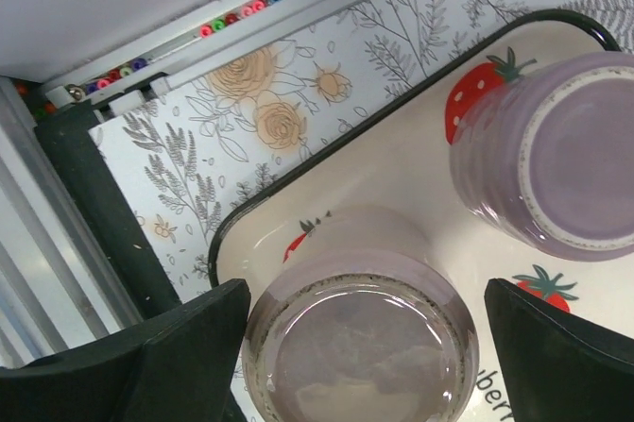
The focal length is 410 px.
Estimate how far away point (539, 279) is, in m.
0.253
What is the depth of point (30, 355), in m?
0.257
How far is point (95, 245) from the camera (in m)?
0.258
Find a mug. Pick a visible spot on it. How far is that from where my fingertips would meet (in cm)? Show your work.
Where the fingertips would meet: pixel (370, 282), depth ≈ 14.9 cm
Mug: pixel (358, 356), depth ≈ 12.1 cm
Ahead = object depth - fingertip depth = 12.1 - 14.9 = -2.8 cm
Right of the fingertips ≈ -0.3 cm
Down from the fingertips ≈ 1.9 cm
Distance = √(ahead² + right² + down²) = √((-2.8)² + (-0.3)² + 1.9²) = 3.4 cm
